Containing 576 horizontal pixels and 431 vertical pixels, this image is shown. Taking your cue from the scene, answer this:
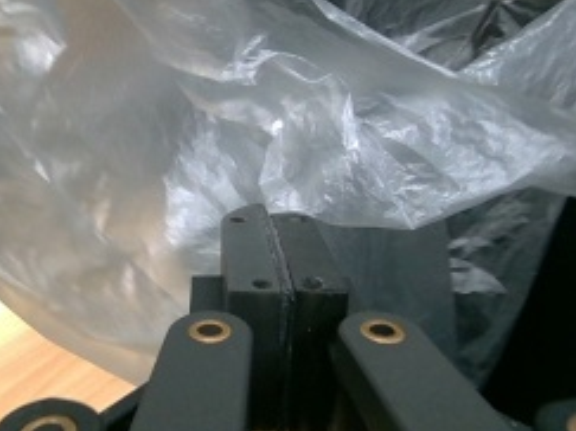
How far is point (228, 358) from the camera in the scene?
0.210 ft

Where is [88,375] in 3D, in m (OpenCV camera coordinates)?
(-0.166, 0.134, 0.411)

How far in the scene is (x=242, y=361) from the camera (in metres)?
0.06

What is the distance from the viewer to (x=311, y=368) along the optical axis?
8.3 centimetres

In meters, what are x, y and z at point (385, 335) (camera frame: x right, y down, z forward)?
(0.013, 0.017, 0.074)

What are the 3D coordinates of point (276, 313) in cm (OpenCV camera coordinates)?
(-0.2, 1.5, 8.0)

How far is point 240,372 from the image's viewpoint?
0.06 m

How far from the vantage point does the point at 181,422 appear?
5.4 centimetres

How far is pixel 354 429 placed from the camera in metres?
0.07

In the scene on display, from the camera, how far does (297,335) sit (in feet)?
0.27

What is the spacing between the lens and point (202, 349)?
6.6 cm

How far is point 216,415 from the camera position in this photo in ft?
0.18

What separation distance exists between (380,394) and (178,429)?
0.02 m
